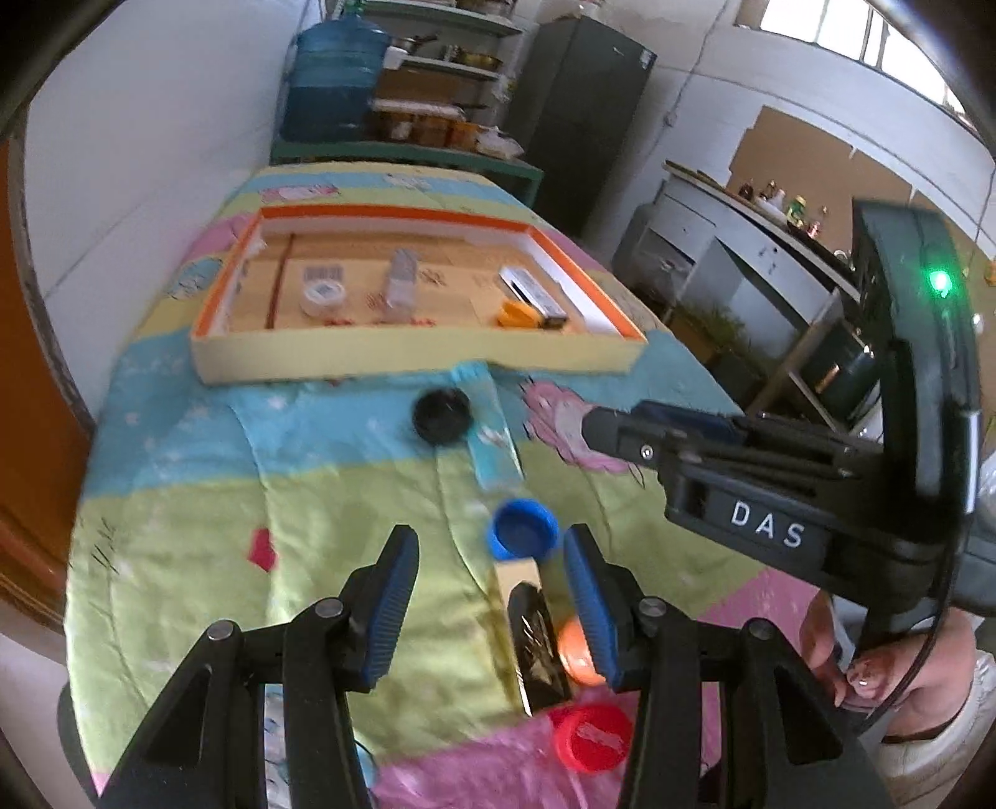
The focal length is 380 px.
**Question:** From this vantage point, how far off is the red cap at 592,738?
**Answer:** The depth is 10.3 cm.

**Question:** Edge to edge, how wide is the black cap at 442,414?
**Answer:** Approximately 3.0 cm.

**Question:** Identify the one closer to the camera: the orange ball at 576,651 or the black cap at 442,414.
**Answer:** The orange ball is closer to the camera.

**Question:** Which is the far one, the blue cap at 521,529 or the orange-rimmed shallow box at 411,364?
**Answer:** The orange-rimmed shallow box is farther.

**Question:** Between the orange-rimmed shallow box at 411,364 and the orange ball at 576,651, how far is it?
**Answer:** My estimate is 16.7 cm.

